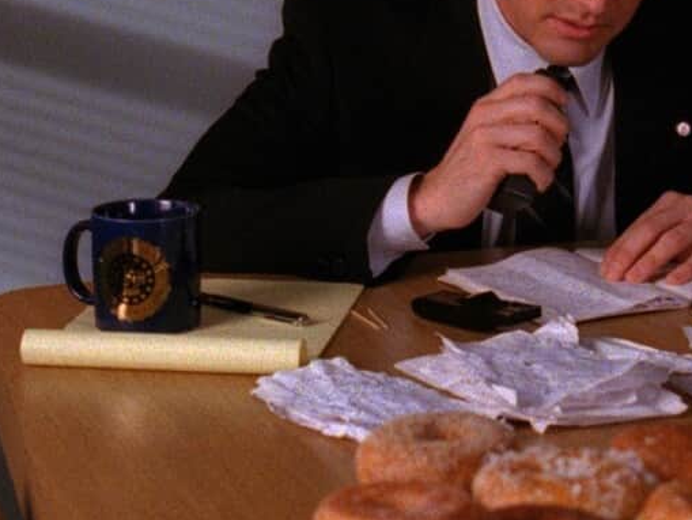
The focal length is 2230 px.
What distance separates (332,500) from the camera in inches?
52.2

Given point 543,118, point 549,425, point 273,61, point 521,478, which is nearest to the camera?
point 521,478

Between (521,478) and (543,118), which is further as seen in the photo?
(543,118)

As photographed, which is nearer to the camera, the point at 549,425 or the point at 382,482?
the point at 382,482

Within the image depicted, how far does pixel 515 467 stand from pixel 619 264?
89 centimetres

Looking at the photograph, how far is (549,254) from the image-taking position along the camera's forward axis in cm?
230

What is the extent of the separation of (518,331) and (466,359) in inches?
4.9

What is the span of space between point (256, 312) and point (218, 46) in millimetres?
1846

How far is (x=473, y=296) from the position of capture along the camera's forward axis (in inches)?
84.4

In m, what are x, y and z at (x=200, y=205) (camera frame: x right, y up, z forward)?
(-0.14, 0.05, 2.25)

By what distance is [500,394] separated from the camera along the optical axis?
179 centimetres

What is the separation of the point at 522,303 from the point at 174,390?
373mm

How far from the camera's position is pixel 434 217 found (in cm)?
226

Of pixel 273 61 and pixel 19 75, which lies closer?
pixel 273 61

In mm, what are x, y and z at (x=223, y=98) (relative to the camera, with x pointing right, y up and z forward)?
(-213, 282, 3914)

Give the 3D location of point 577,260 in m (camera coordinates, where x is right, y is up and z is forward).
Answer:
(0.24, 0.00, 2.28)

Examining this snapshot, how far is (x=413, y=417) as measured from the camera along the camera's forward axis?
1474mm

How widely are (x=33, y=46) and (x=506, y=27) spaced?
4.44 ft

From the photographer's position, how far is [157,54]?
152 inches

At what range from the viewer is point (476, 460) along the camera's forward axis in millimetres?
1390

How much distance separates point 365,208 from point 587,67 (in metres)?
0.51

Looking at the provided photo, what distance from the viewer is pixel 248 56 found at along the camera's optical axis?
12.8ft

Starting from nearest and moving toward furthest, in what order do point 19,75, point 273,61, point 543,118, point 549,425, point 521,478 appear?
point 521,478 → point 549,425 → point 543,118 → point 273,61 → point 19,75
